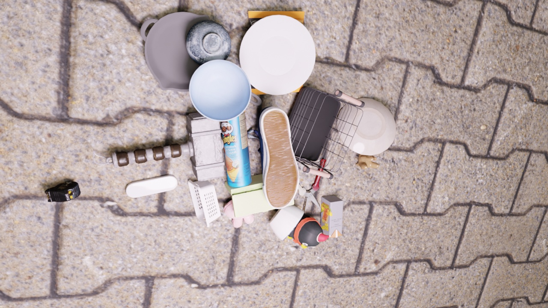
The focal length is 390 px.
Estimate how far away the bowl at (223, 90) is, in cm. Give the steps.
Endpoints: (188, 90), (250, 90)
Actual span ≈ 15.6 cm
Apparent span = 250 - 188 = 62 px
Distance from the camera = focal length × actual span / apparent span = 390 × 15.6 / 62 = 98.1 cm
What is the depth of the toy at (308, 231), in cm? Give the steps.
Endpoints: (300, 219), (326, 239)
Actual span ≈ 10.6 cm
Apparent span = √((326 - 300)² + (239 - 219)²) = 33 px
Distance from the camera = focal length × actual span / apparent span = 390 × 10.6 / 33 = 125.3 cm
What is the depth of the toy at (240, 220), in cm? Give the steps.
Endpoints: (225, 204), (252, 222)
Actual span ≈ 9.8 cm
Apparent span = √((252 - 225)² + (222 - 204)²) = 32 px
Distance from the camera = focal length × actual span / apparent span = 390 × 9.8 / 32 = 119.4 cm
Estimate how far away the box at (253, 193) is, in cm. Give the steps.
Endpoints: (235, 217), (274, 207)
Actual span ≈ 11.8 cm
Apparent span = √((274 - 235)² + (217 - 207)²) = 40 px
Distance from the camera = focal length × actual span / apparent span = 390 × 11.8 / 40 = 115.0 cm
